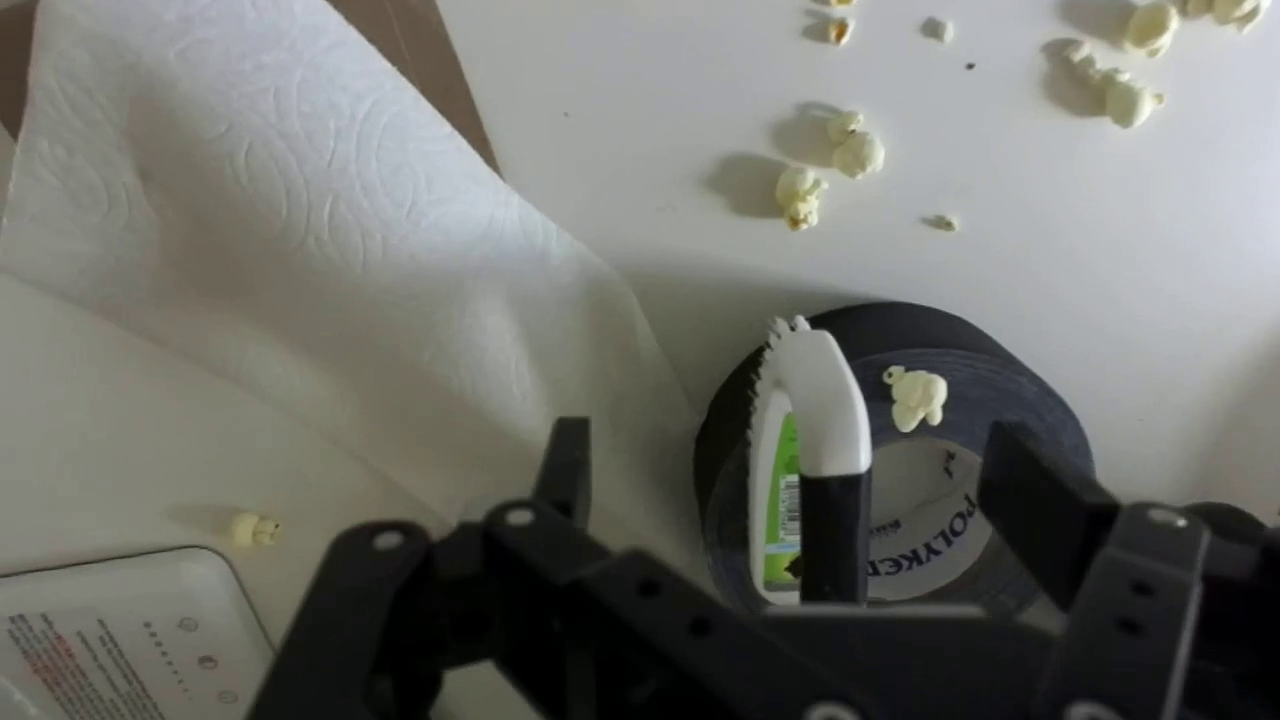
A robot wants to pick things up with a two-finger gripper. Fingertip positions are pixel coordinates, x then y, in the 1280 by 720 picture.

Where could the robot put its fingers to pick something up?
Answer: [[1058, 145], [1201, 60]]

